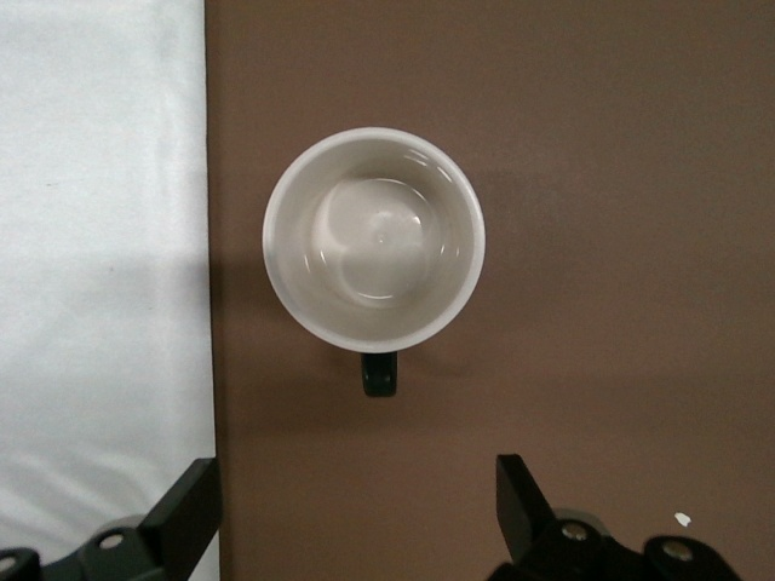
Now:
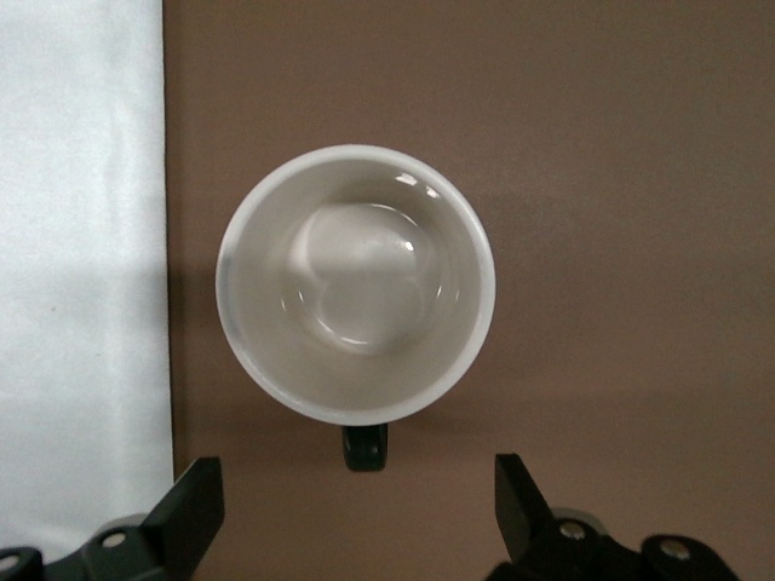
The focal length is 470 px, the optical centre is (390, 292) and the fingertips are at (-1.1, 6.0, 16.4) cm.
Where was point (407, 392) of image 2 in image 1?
[413, 328]
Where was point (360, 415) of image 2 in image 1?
[375, 345]
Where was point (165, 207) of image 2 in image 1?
[207, 182]
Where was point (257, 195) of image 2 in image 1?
[290, 173]
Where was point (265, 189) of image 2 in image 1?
[297, 168]
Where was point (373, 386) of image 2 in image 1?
[385, 327]
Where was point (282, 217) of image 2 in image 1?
[309, 191]
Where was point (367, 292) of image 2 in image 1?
[380, 254]
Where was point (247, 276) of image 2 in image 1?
[281, 242]
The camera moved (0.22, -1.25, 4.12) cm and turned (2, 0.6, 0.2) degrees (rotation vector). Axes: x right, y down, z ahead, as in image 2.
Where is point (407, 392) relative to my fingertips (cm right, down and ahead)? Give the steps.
Match in image 1: (413, 328)
Lens distortion: small
Corrected for the turn = (413, 328) rotated by (-2, -0.6, -0.2) degrees = (408, 344)
Parallax in y = 344 - 392 = -48 px
Pixels from centre = 344 - 292 = 52 px
Depth = (focal length * move down - pixels from centre * move ahead) / parallax = (470 * (-1.25) - 52 * 4.12) / (-48) = (-587.5 - 214.24) / (-48) = -801.74 / (-48) = 16.7 cm
Right of the camera = (x - centre x) * depth / focal length = (407 - 390) * 16.7 / 470 = 0.6 cm
Down from the camera = (y - centre y) * depth / focal length = (392 - 292) * 16.7 / 470 = 3.6 cm
Offset = (right, down, depth) - fingertips = (0.6, 3.6, 16.7) - (-1.1, 6.0, 16.4) = (1.7, -2.4, 0.3) cm
Between the fingers? no
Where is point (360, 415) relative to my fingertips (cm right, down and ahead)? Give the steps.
Match in image 1: (375, 345)
Lens distortion: small
Corrected for the turn = (375, 345) rotated by (-2, -0.6, -0.2) degrees = (370, 362)
Parallax in y = 362 - 415 = -53 px
Pixels from centre = 362 - 292 = 70 px
Depth = (focal length * move down - pixels from centre * move ahead) / parallax = (470 * (-1.25) - 70 * 4.12) / (-53) = (-587.5 - 288.4) / (-53) = -875.9 / (-53) = 16.5 cm
Right of the camera = (x - centre x) * depth / focal length = (360 - 390) * 16.5 / 470 = -1.1 cm
Down from the camera = (y - centre y) * depth / focal length = (415 - 292) * 16.5 / 470 = 4.3 cm
Offset = (right, down, depth) - fingertips = (-1.1, 4.3, 16.5) - (-1.1, 6.0, 16.4) = (0.0, -1.7, 0.1) cm
Between the fingers? maybe
